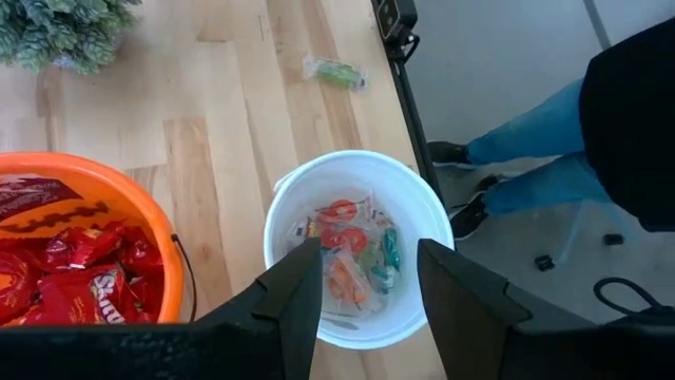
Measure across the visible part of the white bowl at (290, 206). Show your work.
Real span ≈ 14.6 cm
Edges: (302, 165), (422, 326)
Span in pixels = sqrt((422 - 302)^2 + (326 - 165)^2) = 201 px
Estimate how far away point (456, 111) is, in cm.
144.2
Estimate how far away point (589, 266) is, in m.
1.385
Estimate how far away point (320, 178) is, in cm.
28.4
